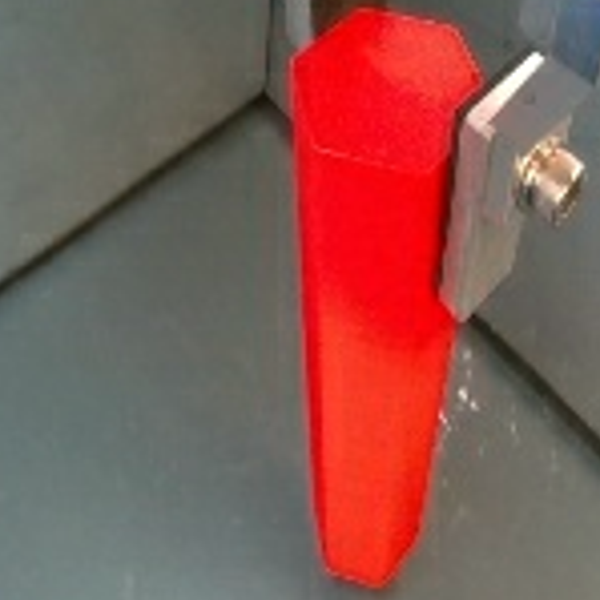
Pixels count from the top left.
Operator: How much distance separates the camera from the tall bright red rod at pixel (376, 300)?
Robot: 5.3 inches.
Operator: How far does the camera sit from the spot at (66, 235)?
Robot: Roughly 13.0 inches from the viewpoint.
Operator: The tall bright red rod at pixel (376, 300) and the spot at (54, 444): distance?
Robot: I get 7.6 inches.
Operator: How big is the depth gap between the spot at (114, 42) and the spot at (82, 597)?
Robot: Around 3.4 inches deeper.
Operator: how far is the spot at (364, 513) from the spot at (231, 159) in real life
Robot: Looks like 8.1 inches.
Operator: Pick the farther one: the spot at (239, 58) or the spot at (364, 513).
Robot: Probably the spot at (239, 58).
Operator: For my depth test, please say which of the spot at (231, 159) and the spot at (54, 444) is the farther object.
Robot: the spot at (231, 159)
